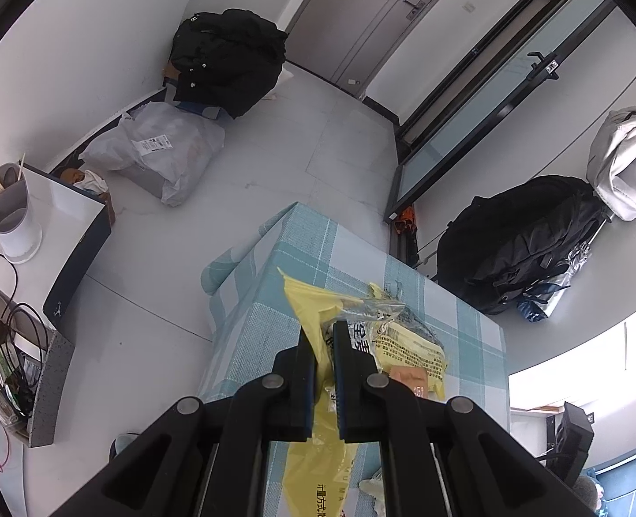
<question>The surface at 465,163 nearer to the lens than the surface at 357,164?</question>
<answer>yes</answer>
<question>The surface at 319,303 nearer to the lens than the surface at 171,74?</question>
<answer>yes</answer>
<question>The surface at 235,149 nearer to the lens than the surface at 109,335?</question>
<answer>no</answer>
<question>Let me know the depth of the surface at 368,107.</question>
<answer>The depth is 2066 mm.</answer>
<question>The surface at 171,74 to the surface at 235,149, how far?</question>
<answer>Somewhere around 424 mm.</answer>
<question>Can you measure the surface at 109,335 to the surface at 319,303?</question>
<answer>598 mm or so.</answer>
